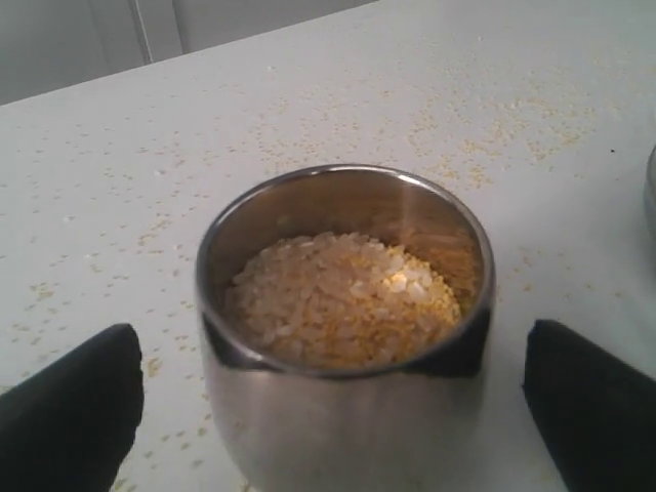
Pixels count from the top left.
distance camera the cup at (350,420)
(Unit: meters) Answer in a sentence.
Looking through the camera, the cup at (350,420) is about 0.099m away.
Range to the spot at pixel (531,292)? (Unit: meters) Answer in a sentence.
Relative to the camera, the spot at pixel (531,292) sits at a depth of 0.202m.
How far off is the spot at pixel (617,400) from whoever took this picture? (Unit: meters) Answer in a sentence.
The camera depth at the spot at pixel (617,400) is 0.086m.
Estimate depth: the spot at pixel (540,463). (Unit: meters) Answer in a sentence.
The camera sees the spot at pixel (540,463) at a depth of 0.151m.
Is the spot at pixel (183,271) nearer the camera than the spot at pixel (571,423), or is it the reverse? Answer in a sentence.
Between the spot at pixel (183,271) and the spot at pixel (571,423), the one more in the foreground is the spot at pixel (571,423).
